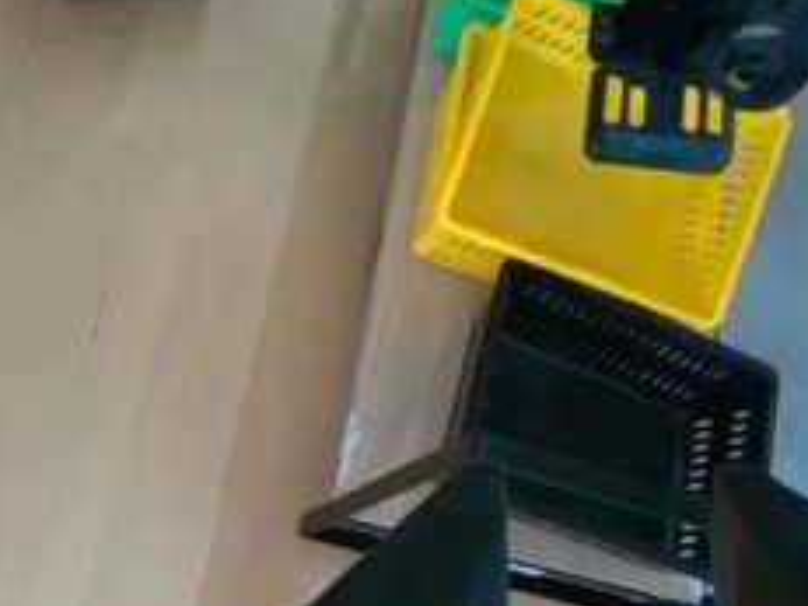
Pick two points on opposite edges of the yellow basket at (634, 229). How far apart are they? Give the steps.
True size ≈ 16.8 cm
Opposite edges: (439, 108), (758, 215)
Size in the image = √((758 − 439)² + (215 − 108)²) = 336 px
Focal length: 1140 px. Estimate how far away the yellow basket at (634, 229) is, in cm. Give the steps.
Distance = focal length × true size / size in the image = 1140 × 16.8 / 336 = 57.0 cm
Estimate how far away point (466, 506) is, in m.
0.09
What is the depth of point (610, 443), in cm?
57.4
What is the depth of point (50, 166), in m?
0.53
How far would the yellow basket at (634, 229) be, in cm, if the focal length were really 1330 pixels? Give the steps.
Distance = focal length × true size / size in the image = 1330 × 16.8 / 336 = 66.5 cm
